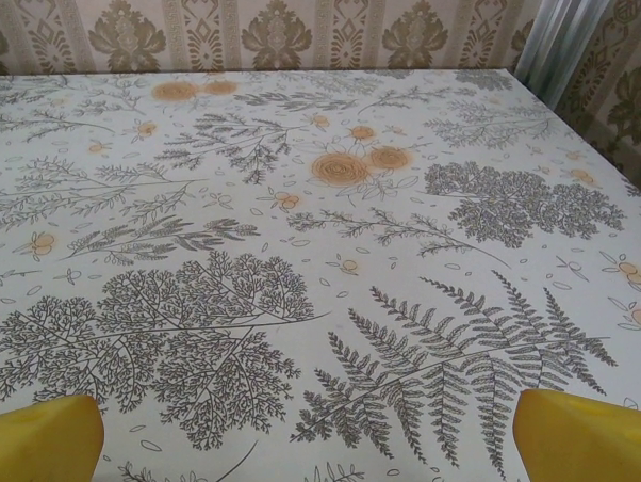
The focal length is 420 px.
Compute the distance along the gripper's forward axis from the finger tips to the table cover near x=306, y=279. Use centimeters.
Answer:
Roughly 12.9 centimeters.
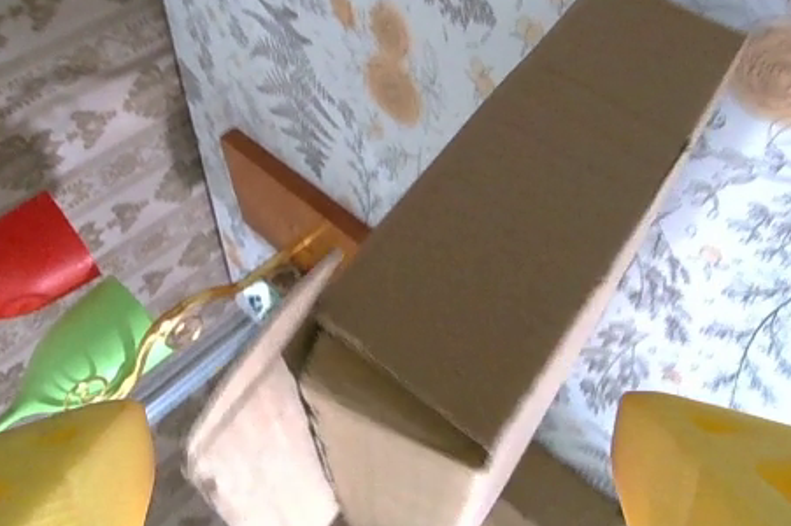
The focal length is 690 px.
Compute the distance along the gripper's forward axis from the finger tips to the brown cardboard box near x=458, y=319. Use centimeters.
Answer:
Roughly 5.5 centimeters.
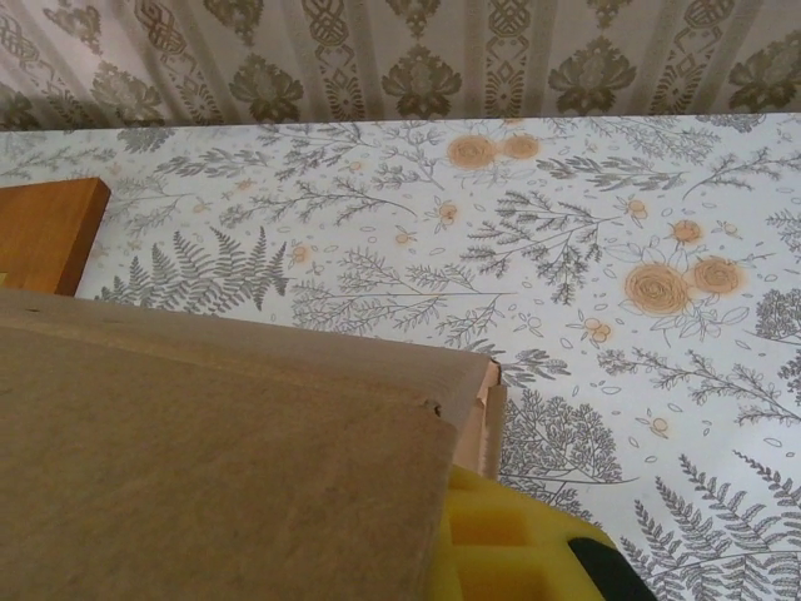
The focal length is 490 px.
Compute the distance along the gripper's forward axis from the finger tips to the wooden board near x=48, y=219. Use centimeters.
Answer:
Roughly 31.9 centimeters.
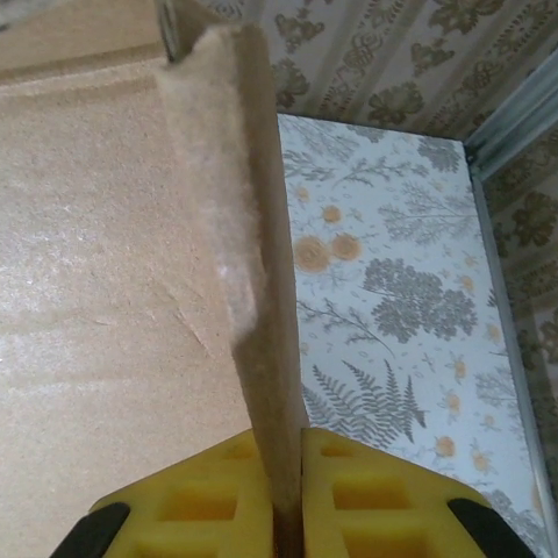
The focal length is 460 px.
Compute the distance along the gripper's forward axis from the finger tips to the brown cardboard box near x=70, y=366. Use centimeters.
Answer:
Roughly 5.4 centimeters.
